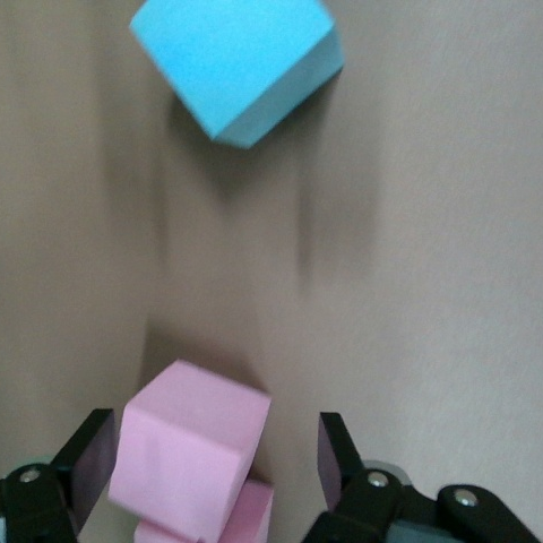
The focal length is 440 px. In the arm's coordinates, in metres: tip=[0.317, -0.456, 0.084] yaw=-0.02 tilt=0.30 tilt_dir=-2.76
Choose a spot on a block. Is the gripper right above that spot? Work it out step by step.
Block: at (191, 427)
Spot straight below the gripper: (270, 352)
Gap right in the picture ≈ -0.026 m
Gap up in the picture ≈ -0.020 m
Picture right, in the arm's axes = (cos(yaw), sin(yaw)) = (cos(-0.02), sin(-0.02)) = (1.000, -0.020)
Picture up, in the arm's axes = (-sin(yaw), cos(yaw)) = (0.020, 1.000)
Move = gap right · picture right + gap up · picture up = -0.026 · (1.000, -0.020) + (-0.020) · (0.020, 1.000) = (-0.026, -0.019) m
Target = tip + move = (0.317, -0.456) + (-0.026, -0.019) = (0.291, -0.475) m
Distance to move = √((-0.026)² + (-0.019)²) = 0.032 m
Lined up (within 0.02 m)? 0.032 ≥ 0.02, so no
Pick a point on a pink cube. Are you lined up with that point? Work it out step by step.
Pink cube: at (247, 526)
Spot straight below the gripper: (270, 352)
Gap right in the picture ≈ -0.005 m
Gap up in the picture ≈ -0.088 m
Picture right, in the arm's axes = (cos(yaw), sin(yaw)) = (cos(-0.02), sin(-0.02)) = (1.000, -0.020)
Picture up, in the arm's axes = (-sin(yaw), cos(yaw)) = (0.020, 1.000)
Move = gap right · picture right + gap up · picture up = -0.005 · (1.000, -0.020) + (-0.088) · (0.020, 1.000) = (-0.007, -0.088) m
Target = tip + move = (0.317, -0.456) + (-0.007, -0.088) = (0.310, -0.544) m
Distance to move = √((-0.007)² + (-0.088)²) = 0.088 m
Lined up (within 0.02 m)? 0.088 ≥ 0.02, so no
